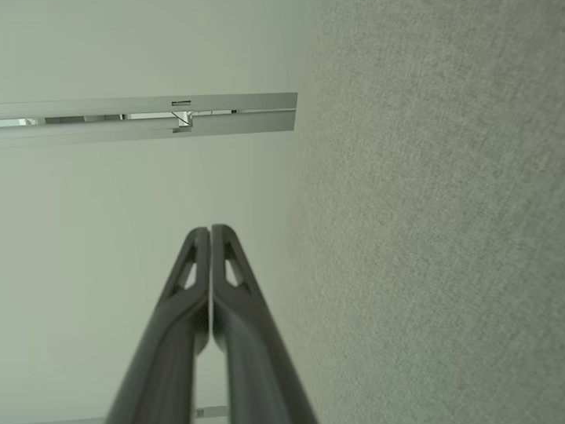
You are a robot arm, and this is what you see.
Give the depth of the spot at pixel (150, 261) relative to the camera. 84.3 cm, roughly.
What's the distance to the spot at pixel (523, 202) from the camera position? I'd say 16.6 cm.
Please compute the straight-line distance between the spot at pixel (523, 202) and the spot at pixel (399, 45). Just about 11.3 cm.
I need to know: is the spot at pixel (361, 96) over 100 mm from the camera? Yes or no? Yes.
